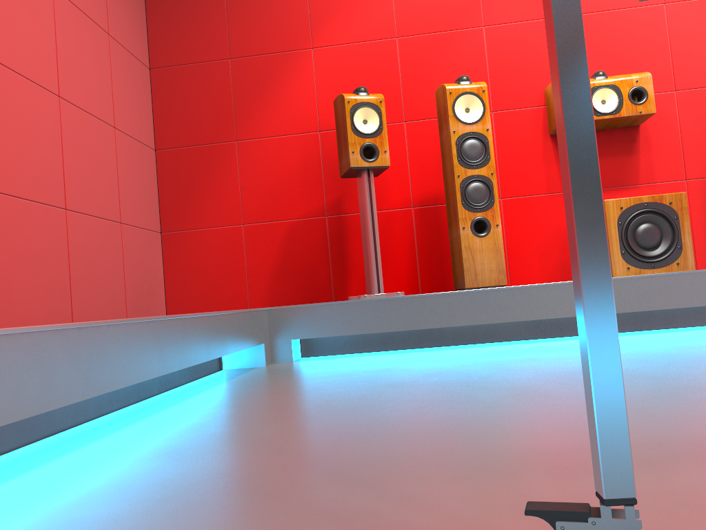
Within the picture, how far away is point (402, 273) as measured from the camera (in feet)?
11.4

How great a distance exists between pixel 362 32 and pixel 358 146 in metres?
1.00

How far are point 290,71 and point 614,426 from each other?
3.43 m

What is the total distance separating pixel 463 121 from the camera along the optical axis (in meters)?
2.94

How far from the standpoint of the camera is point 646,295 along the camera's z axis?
2.59m

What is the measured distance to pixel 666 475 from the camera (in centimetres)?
76

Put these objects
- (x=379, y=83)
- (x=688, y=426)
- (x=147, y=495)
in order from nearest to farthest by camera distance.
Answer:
(x=147, y=495)
(x=688, y=426)
(x=379, y=83)

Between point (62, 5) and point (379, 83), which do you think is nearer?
point (62, 5)

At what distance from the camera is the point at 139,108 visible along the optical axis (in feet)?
11.5

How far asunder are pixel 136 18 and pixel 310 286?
1.86 m

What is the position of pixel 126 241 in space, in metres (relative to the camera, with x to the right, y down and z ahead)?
(-1.18, -0.12, 3.19)

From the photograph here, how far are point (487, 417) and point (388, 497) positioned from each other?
476mm

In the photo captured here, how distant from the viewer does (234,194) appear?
3.61 meters

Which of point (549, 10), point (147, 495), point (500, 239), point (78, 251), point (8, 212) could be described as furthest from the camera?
point (500, 239)

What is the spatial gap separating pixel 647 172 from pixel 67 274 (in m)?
3.00

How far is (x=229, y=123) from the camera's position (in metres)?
3.63

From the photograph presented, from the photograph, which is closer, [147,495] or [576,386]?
[147,495]

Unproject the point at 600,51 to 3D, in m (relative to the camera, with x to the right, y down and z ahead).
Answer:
(1.39, -1.20, 3.44)

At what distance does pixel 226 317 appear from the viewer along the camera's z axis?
7.06 ft

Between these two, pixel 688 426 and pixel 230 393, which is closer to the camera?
pixel 688 426

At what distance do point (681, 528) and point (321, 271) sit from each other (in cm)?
299

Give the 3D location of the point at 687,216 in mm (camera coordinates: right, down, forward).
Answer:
(1511, -219, 2760)

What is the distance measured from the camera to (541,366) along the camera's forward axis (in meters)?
1.88
